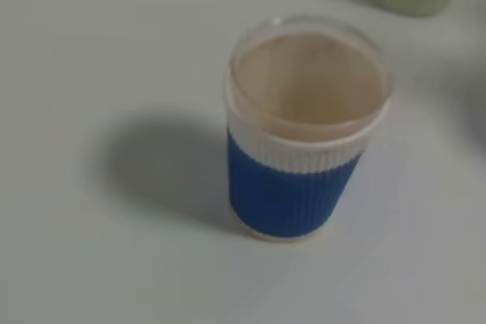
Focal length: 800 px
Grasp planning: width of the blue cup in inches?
roughly 1.6 in

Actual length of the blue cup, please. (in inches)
My estimate is 2.8 in.

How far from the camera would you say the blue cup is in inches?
The blue cup sits about 8.6 in away.

